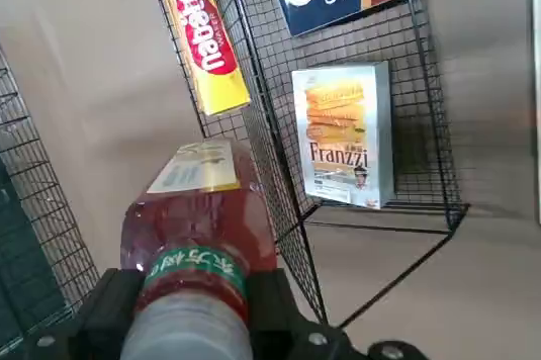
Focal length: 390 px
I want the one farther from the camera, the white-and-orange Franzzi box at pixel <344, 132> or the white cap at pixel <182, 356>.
The white-and-orange Franzzi box
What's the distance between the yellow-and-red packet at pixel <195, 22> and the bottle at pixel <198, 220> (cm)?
~18.0 cm
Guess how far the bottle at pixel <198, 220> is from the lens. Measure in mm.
~154 mm
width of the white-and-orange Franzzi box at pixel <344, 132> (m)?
~0.103 m
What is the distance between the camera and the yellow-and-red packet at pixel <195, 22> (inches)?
~11.2 in
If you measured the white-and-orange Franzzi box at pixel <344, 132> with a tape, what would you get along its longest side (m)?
~0.158 m
